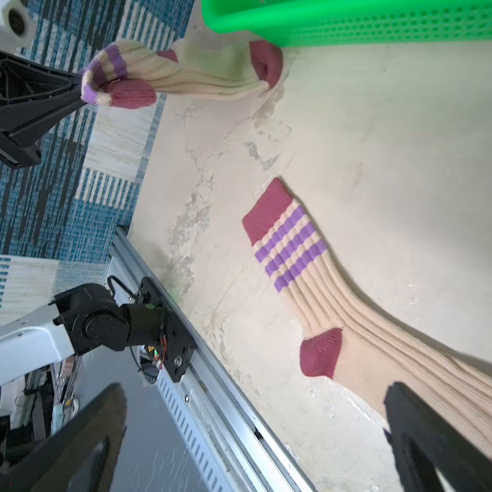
In the gripper frame, how far must I translate up or down so I'm aligned with the sock near (x=126, y=73)? Report lengths in cm. A rough figure will do. up: 10 cm
If the end effector travels 15 cm straight along where it's pointed, does it stop short of the sock near (x=126, y=73)? yes
Which way and how far, on each of its three axes, should the hand travel to reach the green basket near (x=294, y=23)? Report lengths in cm. A rough figure will do. right: 3 cm, then up: 14 cm, then forward: 22 cm
can u tell if the sock near (x=126, y=73) is left or right of gripper left
